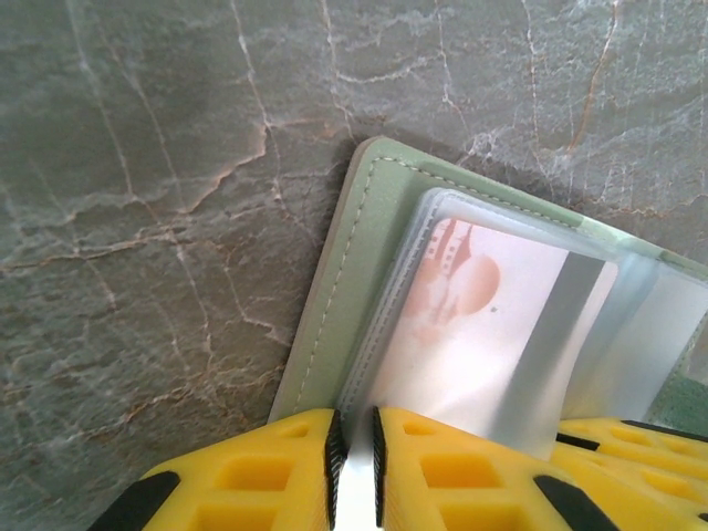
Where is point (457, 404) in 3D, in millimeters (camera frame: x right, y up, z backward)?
(25, -32, -100)

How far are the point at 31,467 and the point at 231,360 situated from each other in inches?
1.39

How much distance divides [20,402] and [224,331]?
0.105 feet

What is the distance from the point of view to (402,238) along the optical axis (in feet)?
0.281

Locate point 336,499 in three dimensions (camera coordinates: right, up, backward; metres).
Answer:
(-0.003, -0.051, -0.095)

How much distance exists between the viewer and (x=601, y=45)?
0.099m

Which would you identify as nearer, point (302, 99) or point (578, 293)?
point (302, 99)

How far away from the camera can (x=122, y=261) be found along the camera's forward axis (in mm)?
67

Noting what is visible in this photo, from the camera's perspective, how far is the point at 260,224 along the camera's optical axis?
0.075m

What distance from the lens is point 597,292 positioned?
110 millimetres

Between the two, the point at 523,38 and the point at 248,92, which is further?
the point at 523,38

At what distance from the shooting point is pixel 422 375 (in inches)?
3.69

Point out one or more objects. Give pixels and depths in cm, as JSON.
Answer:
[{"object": "whitish card", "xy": [487, 322], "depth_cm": 9.6}]

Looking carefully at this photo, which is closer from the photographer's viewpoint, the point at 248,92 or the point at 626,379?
the point at 248,92

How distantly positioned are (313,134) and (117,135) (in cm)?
3.0

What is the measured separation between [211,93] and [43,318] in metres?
0.042

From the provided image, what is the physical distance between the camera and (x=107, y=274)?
0.218ft

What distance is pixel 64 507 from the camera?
0.075m
